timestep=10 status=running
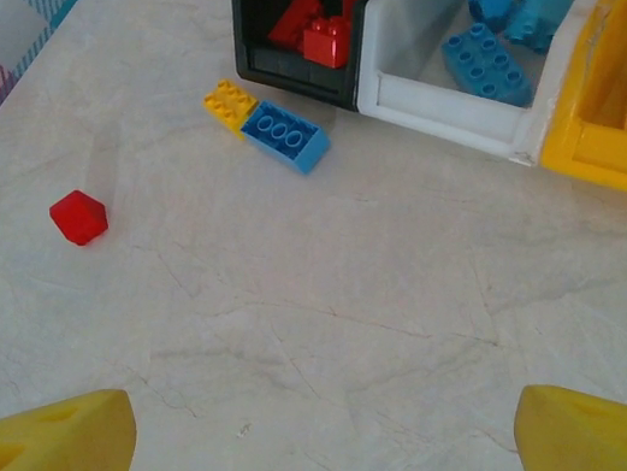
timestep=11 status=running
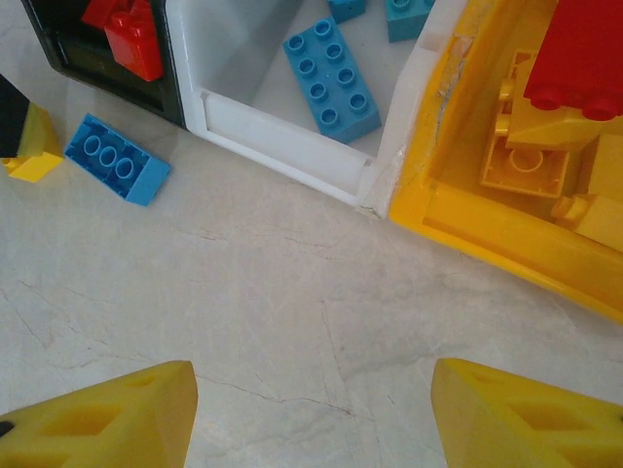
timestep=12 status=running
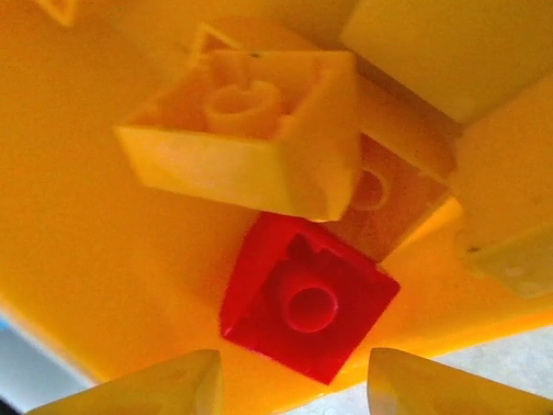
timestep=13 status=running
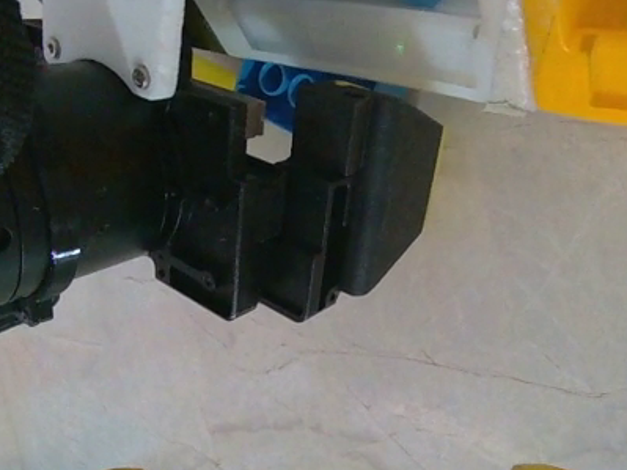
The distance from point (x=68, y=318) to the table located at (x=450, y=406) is ten inches.
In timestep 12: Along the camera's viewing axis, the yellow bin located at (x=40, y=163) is four inches out.
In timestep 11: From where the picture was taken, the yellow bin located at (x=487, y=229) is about six inches away.
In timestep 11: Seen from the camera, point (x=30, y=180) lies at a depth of eleven inches.
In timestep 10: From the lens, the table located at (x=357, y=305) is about twelve inches away.
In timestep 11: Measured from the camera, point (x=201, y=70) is seven inches away.
